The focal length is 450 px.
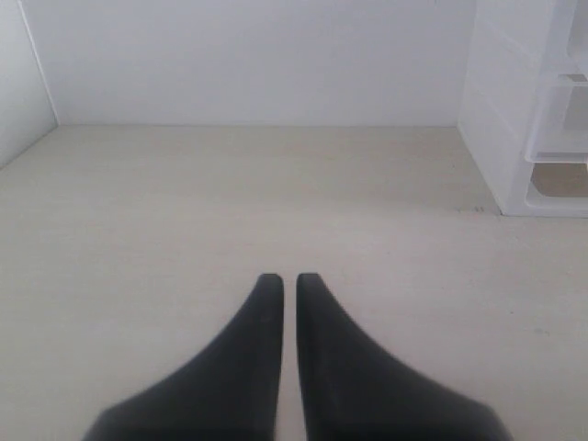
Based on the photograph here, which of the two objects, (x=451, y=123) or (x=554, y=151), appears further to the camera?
(x=451, y=123)

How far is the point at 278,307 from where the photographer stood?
3.73 inches

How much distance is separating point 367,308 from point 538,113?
0.715ft

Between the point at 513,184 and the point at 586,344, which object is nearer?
the point at 586,344

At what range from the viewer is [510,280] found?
1.158ft

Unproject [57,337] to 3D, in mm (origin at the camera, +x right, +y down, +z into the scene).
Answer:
(-164, 96, 320)

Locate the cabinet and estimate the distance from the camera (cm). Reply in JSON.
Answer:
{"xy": [514, 111], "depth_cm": 41.8}

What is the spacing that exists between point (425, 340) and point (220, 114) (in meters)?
0.43

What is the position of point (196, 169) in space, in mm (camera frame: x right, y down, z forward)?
(-112, -36, 529)

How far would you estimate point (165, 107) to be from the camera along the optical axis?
2.079 ft

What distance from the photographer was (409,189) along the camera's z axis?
0.47 m

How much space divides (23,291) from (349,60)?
17.24 inches

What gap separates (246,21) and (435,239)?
1.165 feet

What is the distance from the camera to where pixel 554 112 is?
37.7 centimetres

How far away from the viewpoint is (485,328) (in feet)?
1.03

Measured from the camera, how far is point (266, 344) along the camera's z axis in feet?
0.26

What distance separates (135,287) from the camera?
361 millimetres

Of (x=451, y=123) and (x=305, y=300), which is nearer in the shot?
(x=305, y=300)
